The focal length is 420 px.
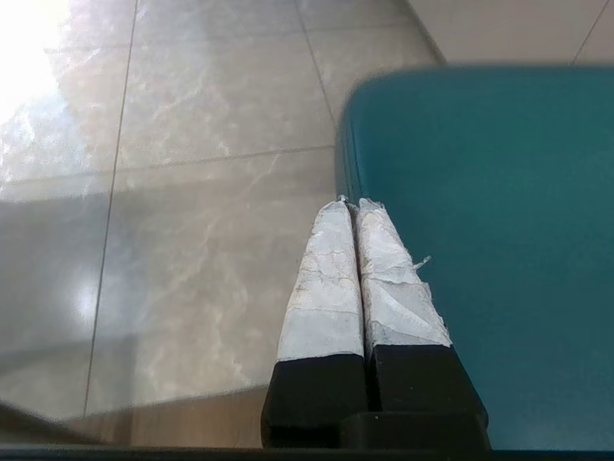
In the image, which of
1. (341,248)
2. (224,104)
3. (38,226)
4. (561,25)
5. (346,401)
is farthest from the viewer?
(224,104)

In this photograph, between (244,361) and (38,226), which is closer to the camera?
(244,361)

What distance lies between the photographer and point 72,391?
0.785 meters

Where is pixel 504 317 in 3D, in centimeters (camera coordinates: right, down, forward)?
(9.9, 4.3, 20.5)

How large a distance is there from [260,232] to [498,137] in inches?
31.12

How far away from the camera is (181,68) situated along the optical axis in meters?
1.396

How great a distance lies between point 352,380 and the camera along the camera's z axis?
0.075 meters

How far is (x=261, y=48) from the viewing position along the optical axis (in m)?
1.473

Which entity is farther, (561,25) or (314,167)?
(314,167)

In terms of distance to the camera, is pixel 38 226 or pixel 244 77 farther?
pixel 244 77

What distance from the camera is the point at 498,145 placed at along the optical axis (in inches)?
10.25

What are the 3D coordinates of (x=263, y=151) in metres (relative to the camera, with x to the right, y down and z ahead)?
(-0.122, -0.224, 1.179)

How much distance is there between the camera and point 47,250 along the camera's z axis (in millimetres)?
968

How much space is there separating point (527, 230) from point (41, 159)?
1255 mm

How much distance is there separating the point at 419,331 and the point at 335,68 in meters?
1.454

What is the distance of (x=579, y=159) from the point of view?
0.845ft

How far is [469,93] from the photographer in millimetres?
276

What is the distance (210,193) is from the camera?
108.5cm

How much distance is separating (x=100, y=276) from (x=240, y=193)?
1.261ft

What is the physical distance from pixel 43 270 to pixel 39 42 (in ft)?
3.171

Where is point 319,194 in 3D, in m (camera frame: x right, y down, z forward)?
(0.033, -0.093, 1.085)

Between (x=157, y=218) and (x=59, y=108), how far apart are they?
55.9 centimetres

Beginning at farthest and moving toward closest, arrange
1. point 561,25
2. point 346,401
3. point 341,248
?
point 561,25 > point 341,248 > point 346,401
